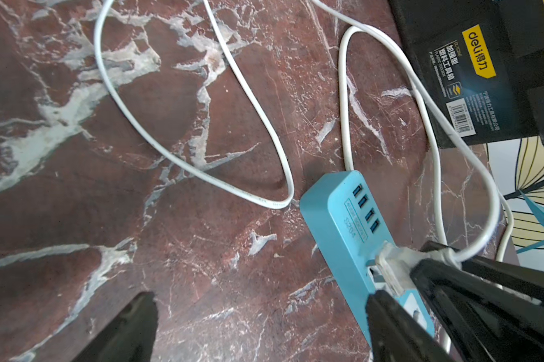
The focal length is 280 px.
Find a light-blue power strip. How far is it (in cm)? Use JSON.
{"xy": [340, 210], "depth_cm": 20.2}
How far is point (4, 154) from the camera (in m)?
0.129
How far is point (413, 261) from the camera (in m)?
0.167
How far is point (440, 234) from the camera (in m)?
0.284
